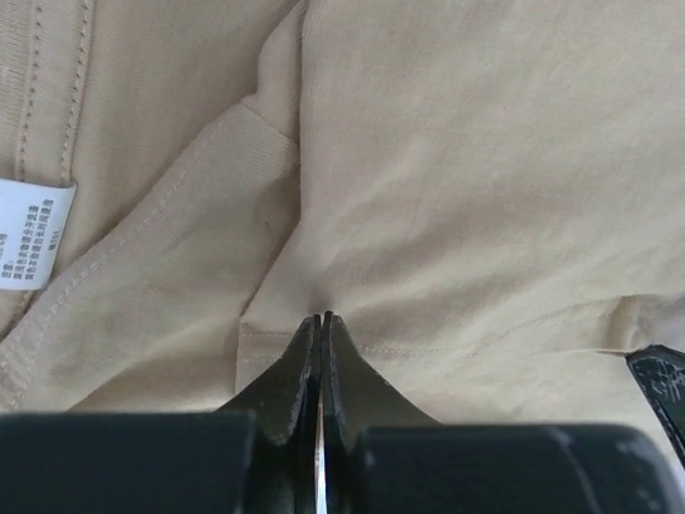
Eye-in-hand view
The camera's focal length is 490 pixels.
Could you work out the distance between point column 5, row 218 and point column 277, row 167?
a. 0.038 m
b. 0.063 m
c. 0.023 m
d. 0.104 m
b
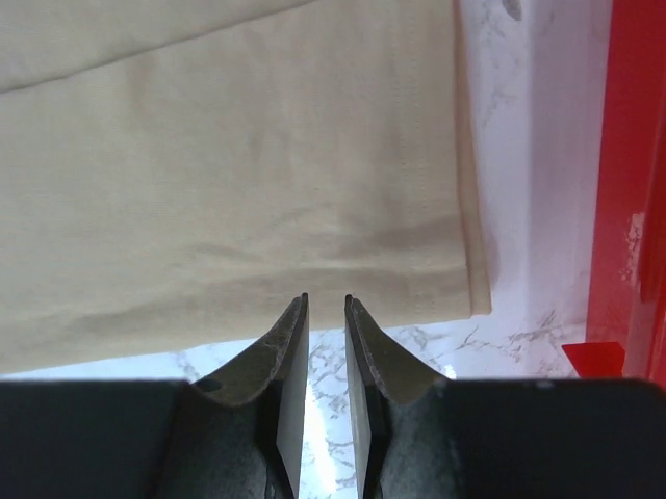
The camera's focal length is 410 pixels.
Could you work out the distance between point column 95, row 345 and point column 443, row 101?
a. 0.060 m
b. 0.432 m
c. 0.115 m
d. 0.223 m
d
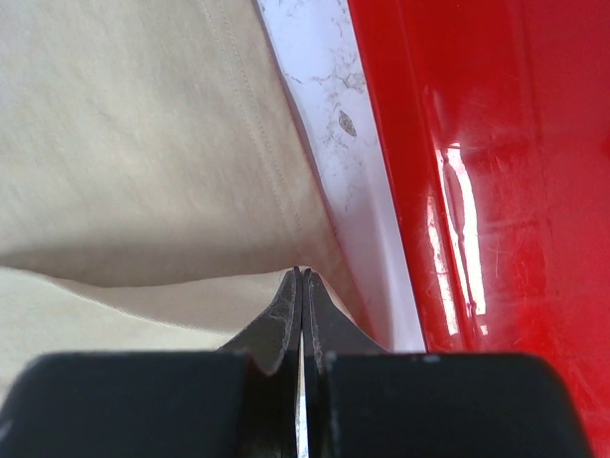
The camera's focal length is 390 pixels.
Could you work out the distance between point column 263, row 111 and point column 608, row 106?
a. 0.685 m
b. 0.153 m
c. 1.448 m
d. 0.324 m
b
